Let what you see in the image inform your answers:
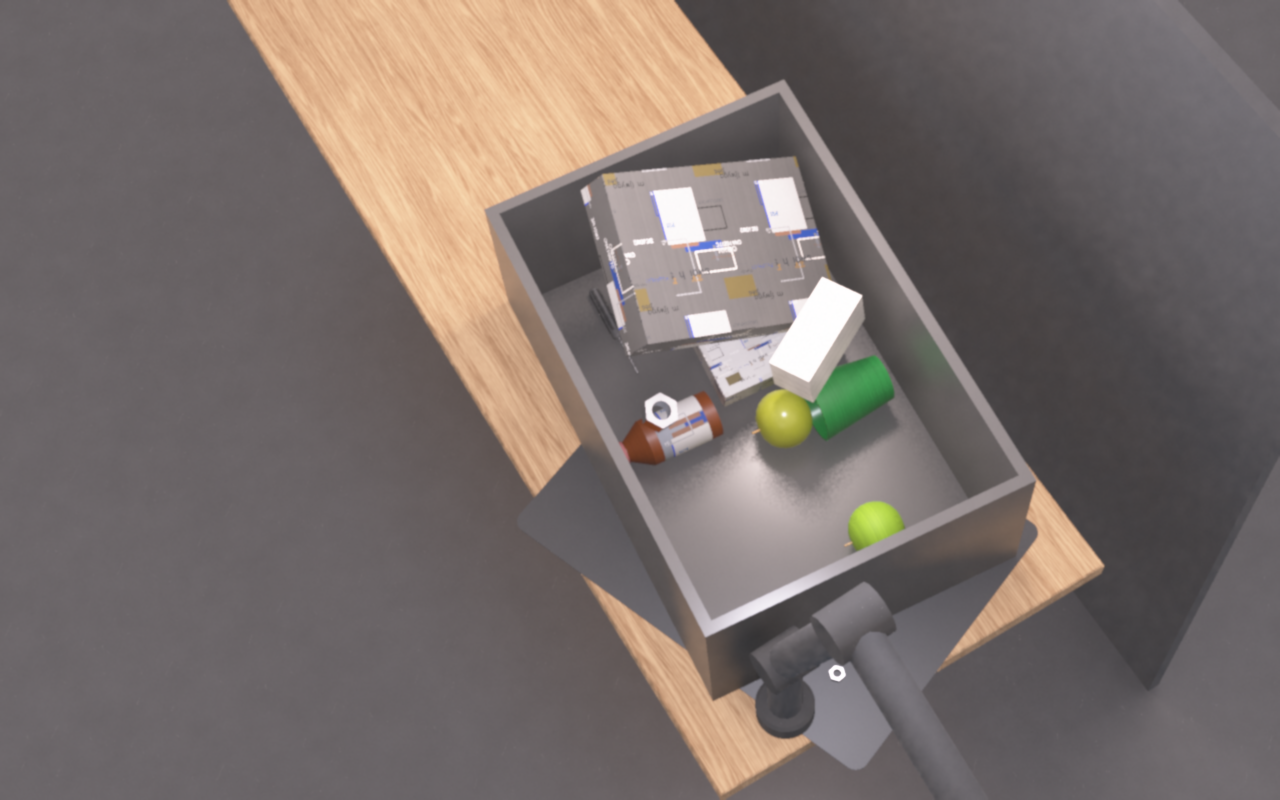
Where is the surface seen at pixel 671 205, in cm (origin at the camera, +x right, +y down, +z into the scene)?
(3.7, -22.8, 228.2)

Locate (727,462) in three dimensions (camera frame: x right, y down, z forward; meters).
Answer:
(0.107, 0.077, 2.390)

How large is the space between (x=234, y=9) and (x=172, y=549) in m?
0.967

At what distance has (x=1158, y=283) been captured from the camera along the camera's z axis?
7.544 feet

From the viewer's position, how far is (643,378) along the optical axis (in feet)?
8.038

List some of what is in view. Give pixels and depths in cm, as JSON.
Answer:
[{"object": "screwdriver", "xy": [607, 317], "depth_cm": 247.6}, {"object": "block", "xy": [817, 339], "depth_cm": 227.6}]

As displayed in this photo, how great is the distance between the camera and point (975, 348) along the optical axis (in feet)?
9.735

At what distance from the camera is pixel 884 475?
2368 millimetres

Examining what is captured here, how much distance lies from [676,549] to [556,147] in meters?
0.608

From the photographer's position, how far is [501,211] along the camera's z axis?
2.318 metres

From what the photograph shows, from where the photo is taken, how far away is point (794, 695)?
2.140m

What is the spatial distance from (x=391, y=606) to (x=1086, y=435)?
116.4 cm

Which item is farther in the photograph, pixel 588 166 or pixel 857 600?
pixel 588 166

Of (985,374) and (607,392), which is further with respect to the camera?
(985,374)

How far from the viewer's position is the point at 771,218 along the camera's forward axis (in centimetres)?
235.3

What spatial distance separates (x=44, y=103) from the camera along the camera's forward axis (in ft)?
12.129

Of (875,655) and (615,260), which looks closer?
(875,655)

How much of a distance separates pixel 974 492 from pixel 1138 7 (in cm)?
60.3
